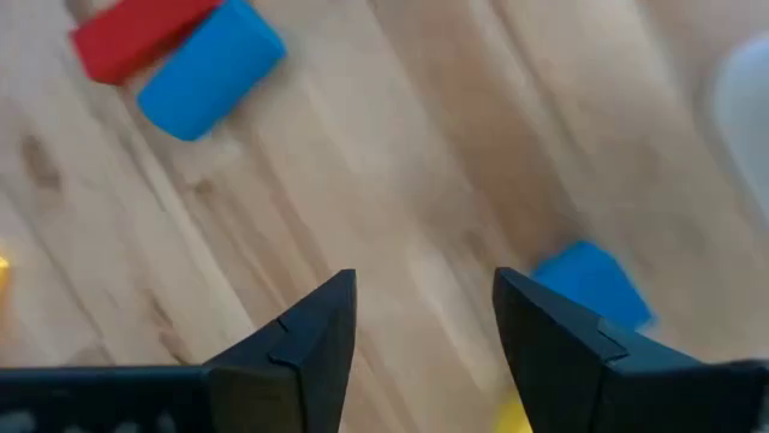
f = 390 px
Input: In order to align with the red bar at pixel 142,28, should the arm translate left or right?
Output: Left.
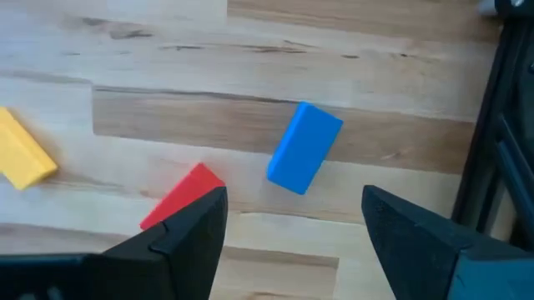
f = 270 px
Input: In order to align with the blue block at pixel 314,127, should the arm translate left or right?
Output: Right.
